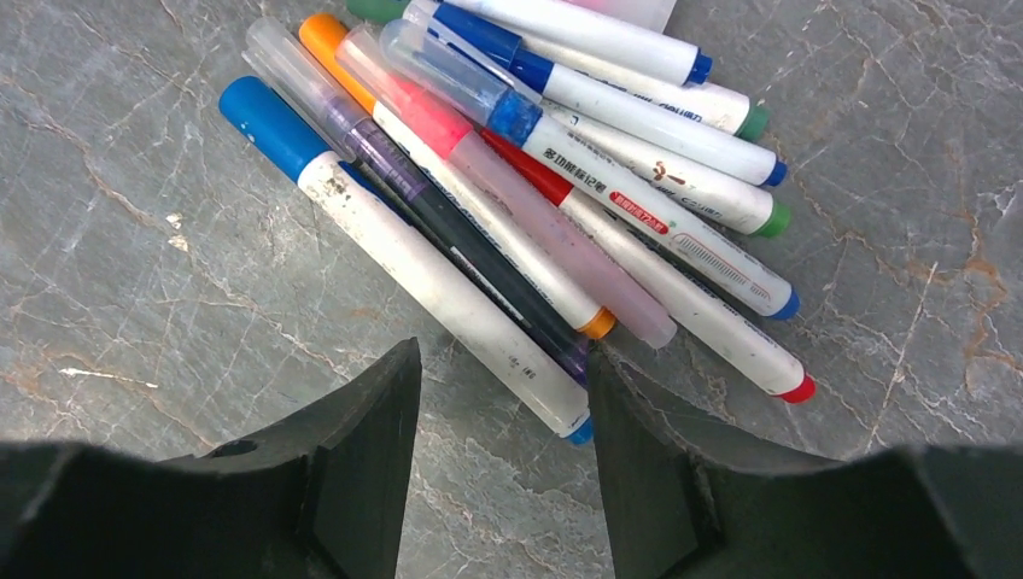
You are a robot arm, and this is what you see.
open gripper how much for the blue cap near (257, 111)? In cm, please.
1.5 cm
At what distance from the camera does the orange cap near (321, 33) appear?
[A] 22.8 cm [B] 14.4 cm [C] 9.1 cm
B
Tell me the distance from the viewpoint to the blue cap near (257, 111).
[A] 14.6 cm [B] 7.6 cm
A
